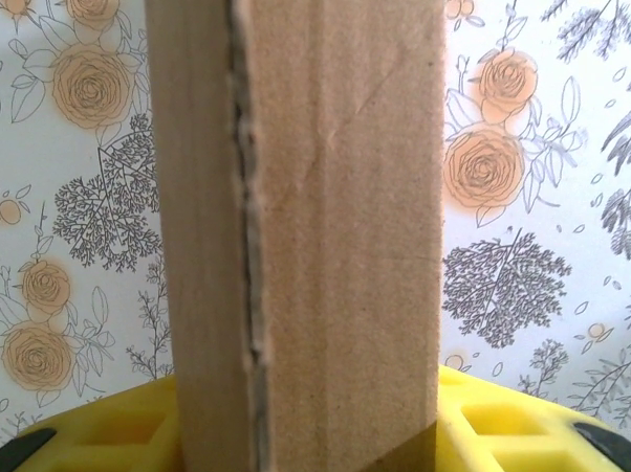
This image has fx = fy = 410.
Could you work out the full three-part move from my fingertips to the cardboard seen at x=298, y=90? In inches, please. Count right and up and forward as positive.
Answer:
(-0.1, +2.6, -0.6)
